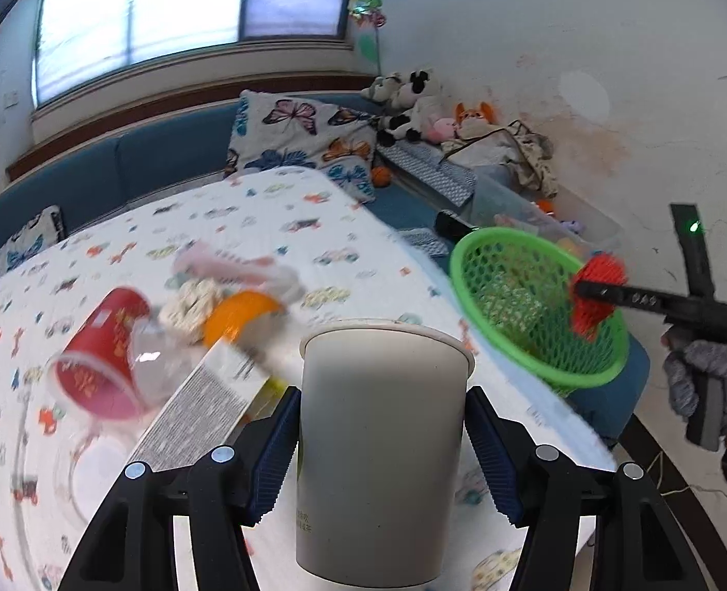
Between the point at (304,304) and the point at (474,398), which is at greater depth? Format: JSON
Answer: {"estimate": "point at (304,304)"}
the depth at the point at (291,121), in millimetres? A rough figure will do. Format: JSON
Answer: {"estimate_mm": 1038}
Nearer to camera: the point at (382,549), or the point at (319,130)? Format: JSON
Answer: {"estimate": "point at (382,549)"}
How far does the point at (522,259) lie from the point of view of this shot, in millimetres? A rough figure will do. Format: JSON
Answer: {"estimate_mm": 459}
